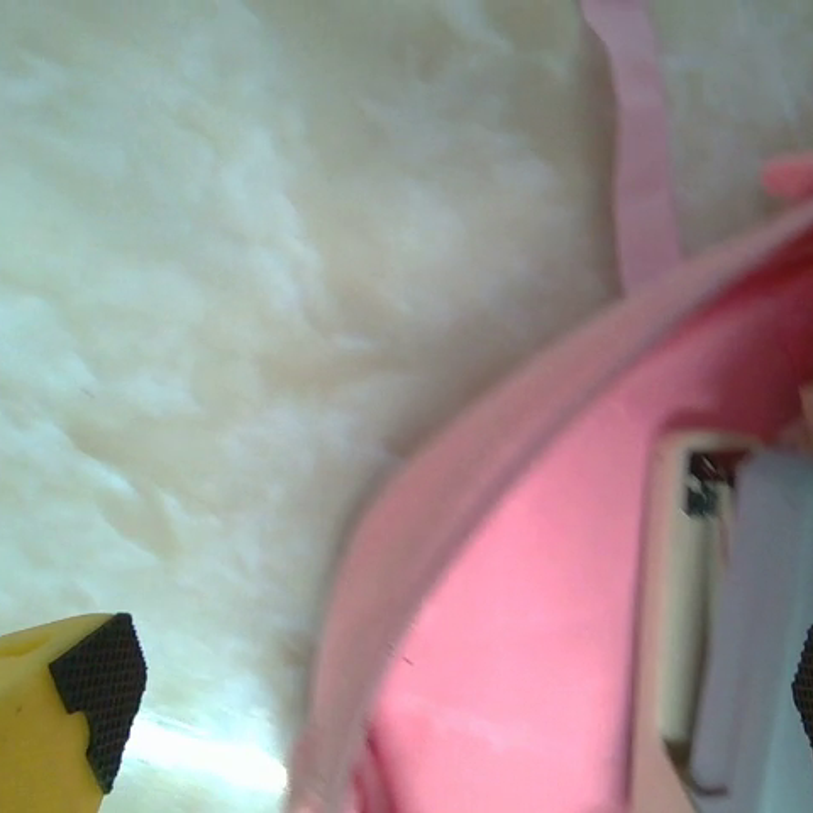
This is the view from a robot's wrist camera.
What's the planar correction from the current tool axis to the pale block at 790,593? right by 3.1 inches, down by 1.5 inches
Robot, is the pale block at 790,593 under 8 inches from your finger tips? yes
